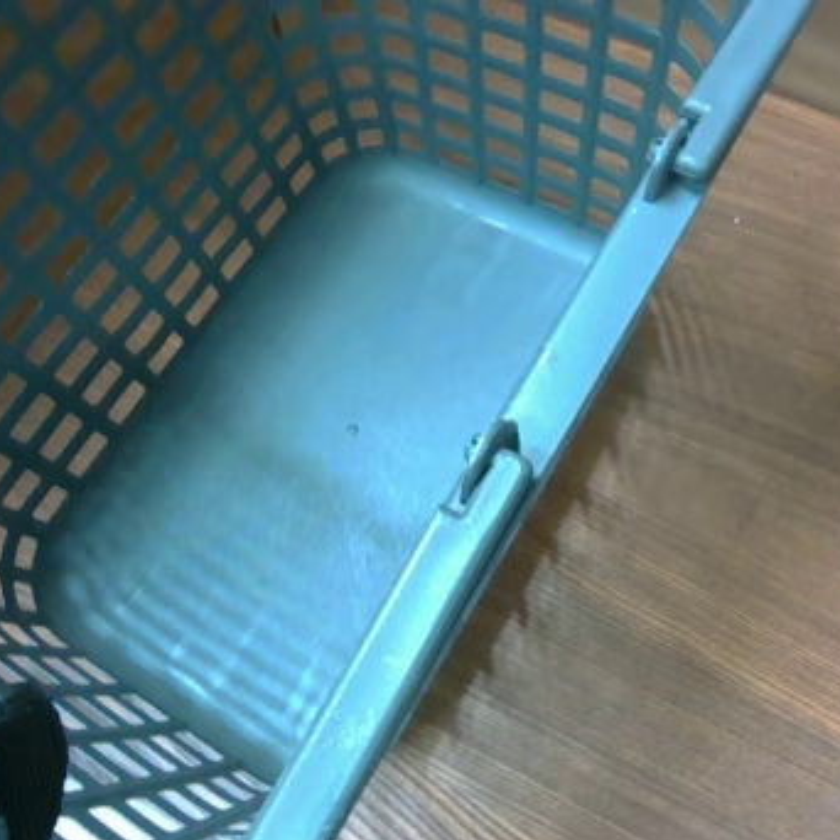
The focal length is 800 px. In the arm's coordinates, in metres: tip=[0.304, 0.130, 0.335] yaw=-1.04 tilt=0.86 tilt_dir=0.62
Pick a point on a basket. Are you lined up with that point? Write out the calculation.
Basket: pixel (175, 271)
Going straight down, the gripper lands at: (543, 764)
Offset right in the picture ~ -0.197 m
Offset up in the picture ~ 0.250 m
Picture right, in the arm's axes = (cos(yaw), sin(yaw)) = (cos(-1.04), sin(-1.04)) = (0.506, -0.862)
Picture up, in the arm's axes = (-sin(yaw), cos(yaw)) = (0.862, 0.506)
Move = offset right * picture right + offset up * picture up = -0.197 * (0.506, -0.862) + 0.250 * (0.862, 0.506) = (0.116, 0.296) m
New position = tip + move = (0.304, 0.130) + (0.116, 0.296) = (0.420, 0.426) m
Length of the move = sqrt(0.116**2 + 0.296**2) = 0.318 m
Lined up (within 0.02 m)? 0.318 >= 0.02, so no
